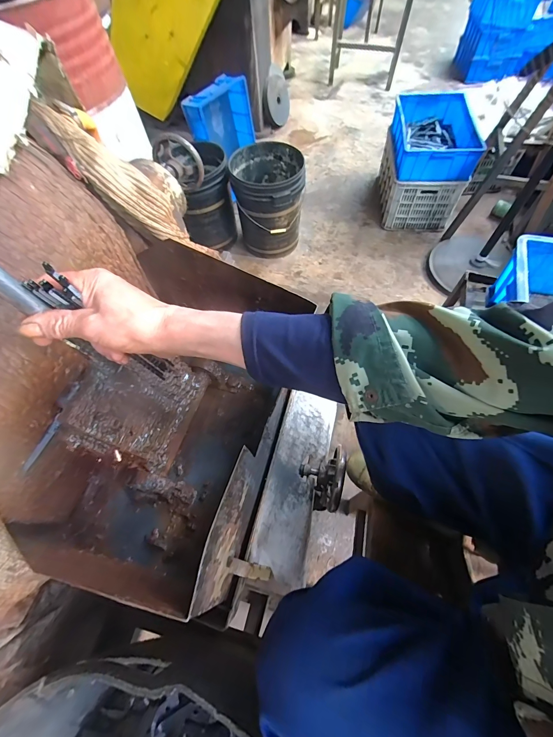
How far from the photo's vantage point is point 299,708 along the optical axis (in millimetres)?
222

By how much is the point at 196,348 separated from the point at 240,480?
0.548ft

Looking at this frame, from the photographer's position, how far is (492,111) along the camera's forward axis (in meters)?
1.699

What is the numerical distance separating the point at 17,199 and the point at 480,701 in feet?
2.097

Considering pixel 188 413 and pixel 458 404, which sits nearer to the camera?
pixel 458 404

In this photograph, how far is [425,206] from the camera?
1688mm

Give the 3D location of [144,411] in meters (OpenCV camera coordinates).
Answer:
(-0.188, 0.061, 0.437)

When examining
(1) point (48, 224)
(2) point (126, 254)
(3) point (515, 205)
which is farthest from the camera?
(3) point (515, 205)

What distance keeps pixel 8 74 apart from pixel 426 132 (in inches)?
81.39

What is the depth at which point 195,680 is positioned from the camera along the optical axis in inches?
11.97

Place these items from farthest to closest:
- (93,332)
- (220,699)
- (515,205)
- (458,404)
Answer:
(515,205)
(220,699)
(93,332)
(458,404)

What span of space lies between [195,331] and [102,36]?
177.9 cm

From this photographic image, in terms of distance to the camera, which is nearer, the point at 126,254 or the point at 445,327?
the point at 445,327

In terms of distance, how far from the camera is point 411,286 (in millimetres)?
1659

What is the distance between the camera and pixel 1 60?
356 millimetres

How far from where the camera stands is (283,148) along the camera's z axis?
1560 millimetres

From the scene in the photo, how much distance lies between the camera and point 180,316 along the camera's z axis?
0.272 meters

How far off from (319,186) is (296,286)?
0.976m

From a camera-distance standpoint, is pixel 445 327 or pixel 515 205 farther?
pixel 515 205

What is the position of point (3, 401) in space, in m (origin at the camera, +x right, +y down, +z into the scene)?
(-0.269, 0.033, 0.303)

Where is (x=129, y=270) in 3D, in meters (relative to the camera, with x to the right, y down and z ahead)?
(-0.238, -0.158, 0.499)

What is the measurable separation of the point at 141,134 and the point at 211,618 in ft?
6.578

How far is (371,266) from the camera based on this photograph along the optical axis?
1706 mm
